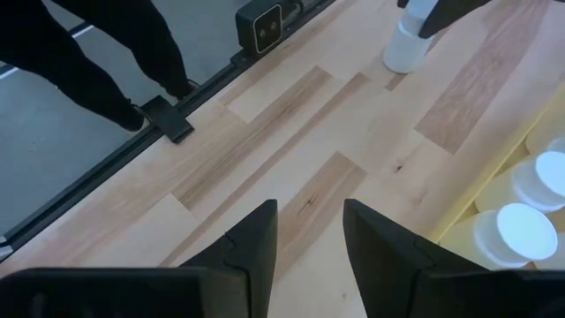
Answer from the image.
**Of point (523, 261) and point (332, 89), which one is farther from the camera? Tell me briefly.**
Point (332, 89) is further.

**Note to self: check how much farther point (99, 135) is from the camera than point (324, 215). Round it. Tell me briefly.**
82 cm, approximately.

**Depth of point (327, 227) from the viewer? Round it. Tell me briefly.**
I'd say 25 cm.

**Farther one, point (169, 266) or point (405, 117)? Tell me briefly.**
My answer is point (405, 117).

